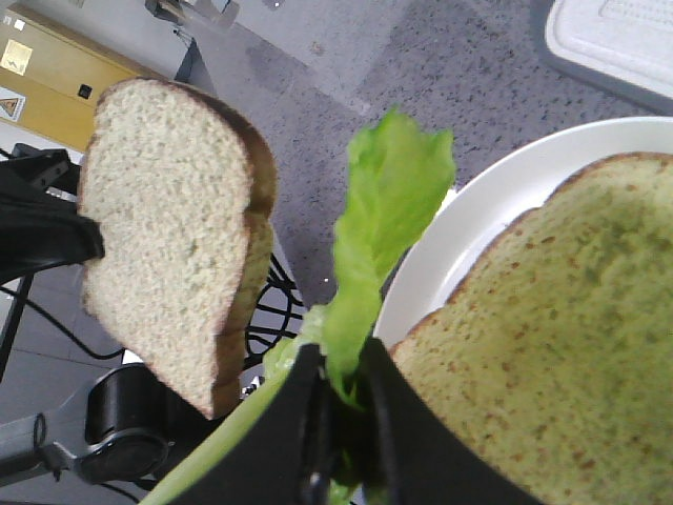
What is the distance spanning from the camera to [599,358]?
15.7cm

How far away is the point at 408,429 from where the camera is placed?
0.254 ft

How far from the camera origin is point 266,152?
0.714ft

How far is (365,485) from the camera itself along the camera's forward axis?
6.4 centimetres

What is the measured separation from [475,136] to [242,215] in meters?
0.136

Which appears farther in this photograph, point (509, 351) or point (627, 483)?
point (509, 351)

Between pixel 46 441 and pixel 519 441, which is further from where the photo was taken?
pixel 46 441

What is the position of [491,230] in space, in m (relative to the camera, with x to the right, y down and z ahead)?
(0.072, -0.004, 0.236)

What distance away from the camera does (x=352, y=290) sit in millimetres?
110

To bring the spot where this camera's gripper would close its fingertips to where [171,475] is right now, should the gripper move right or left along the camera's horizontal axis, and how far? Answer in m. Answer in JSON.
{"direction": "left", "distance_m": 0.034}

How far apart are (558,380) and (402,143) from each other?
98 mm

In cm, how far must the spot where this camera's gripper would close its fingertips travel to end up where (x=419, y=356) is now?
10.9

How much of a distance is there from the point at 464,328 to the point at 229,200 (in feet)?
0.355

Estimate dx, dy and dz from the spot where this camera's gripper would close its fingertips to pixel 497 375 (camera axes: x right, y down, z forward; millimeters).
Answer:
(55, 15, 67)

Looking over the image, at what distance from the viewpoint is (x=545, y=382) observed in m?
0.168

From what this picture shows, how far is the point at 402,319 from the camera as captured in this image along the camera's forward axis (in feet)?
0.823

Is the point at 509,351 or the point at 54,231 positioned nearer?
the point at 509,351

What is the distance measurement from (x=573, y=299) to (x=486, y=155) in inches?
4.46

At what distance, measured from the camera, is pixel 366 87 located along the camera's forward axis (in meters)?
0.393

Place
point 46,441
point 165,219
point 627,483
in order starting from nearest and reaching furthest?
point 627,483 < point 165,219 < point 46,441

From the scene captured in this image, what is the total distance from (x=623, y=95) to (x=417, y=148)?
136 mm

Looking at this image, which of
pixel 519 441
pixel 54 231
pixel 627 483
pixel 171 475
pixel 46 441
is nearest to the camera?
pixel 171 475

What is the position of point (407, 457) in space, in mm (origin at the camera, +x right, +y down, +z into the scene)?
(10, 29, 70)

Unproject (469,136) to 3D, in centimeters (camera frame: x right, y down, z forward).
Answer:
(7.3, -5.6, 28.0)

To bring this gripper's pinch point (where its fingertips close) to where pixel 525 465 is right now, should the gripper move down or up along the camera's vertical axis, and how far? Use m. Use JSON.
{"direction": "down", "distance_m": 0.039}

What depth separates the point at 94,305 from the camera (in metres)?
0.267
